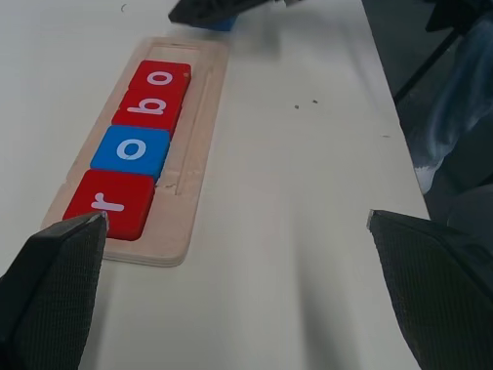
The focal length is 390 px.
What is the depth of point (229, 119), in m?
0.25
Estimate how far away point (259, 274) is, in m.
0.18
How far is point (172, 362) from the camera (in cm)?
15.1
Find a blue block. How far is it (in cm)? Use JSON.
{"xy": [131, 148], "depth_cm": 20.5}
